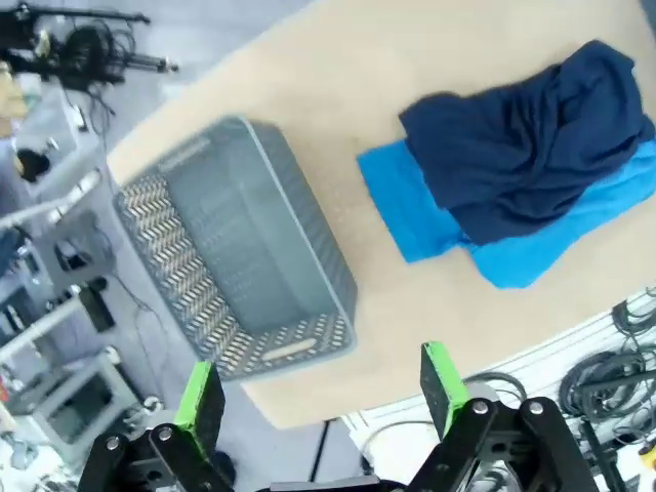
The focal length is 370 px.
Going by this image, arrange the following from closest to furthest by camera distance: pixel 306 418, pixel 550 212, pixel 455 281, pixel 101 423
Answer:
pixel 550 212, pixel 455 281, pixel 306 418, pixel 101 423

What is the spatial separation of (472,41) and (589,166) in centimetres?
21.4

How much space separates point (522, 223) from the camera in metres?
0.362

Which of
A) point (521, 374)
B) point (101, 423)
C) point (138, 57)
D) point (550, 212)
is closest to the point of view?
point (550, 212)

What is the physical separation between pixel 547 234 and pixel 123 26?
1.797 m

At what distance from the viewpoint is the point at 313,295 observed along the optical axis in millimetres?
542

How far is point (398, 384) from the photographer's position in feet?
1.889

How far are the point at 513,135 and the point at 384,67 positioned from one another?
0.181m

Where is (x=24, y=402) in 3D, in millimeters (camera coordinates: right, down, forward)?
(-1759, 891, 1485)

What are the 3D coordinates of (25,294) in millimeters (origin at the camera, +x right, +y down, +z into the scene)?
(-2094, 319, 1942)

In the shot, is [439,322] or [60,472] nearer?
[439,322]

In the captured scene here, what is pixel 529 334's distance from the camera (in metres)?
0.510

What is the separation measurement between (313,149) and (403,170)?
12.2 centimetres

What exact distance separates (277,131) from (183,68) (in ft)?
3.833

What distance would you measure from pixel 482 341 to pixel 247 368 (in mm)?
352

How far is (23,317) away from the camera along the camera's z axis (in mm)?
2016

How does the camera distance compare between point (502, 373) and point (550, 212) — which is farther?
point (502, 373)

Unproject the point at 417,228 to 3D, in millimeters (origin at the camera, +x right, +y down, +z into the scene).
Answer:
(120, -27, 481)

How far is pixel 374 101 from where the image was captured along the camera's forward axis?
17.51 inches

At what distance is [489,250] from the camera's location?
421 millimetres

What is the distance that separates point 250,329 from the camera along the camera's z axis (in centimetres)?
57.9

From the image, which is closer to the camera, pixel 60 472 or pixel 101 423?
pixel 60 472

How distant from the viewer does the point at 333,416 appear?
0.622 m
